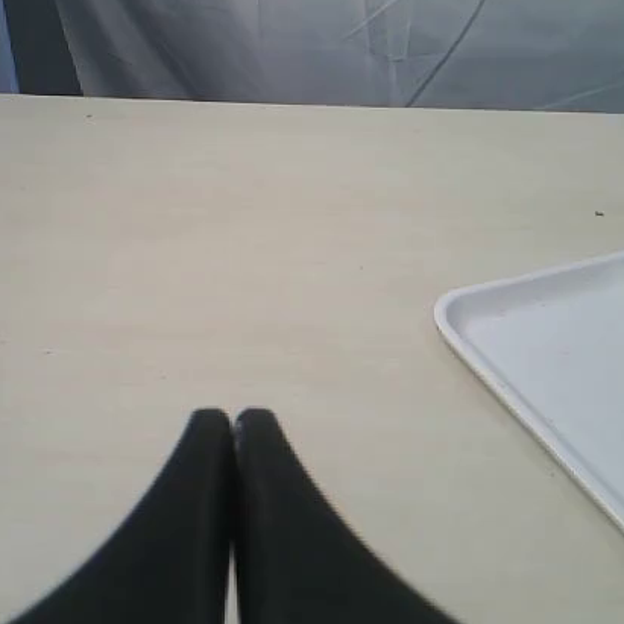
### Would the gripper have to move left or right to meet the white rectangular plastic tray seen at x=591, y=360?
Right, judging by the image.

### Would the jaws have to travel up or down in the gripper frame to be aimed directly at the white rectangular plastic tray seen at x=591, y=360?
It's down in the gripper's frame.

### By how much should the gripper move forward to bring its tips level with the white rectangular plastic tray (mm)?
The white rectangular plastic tray: 240 mm.

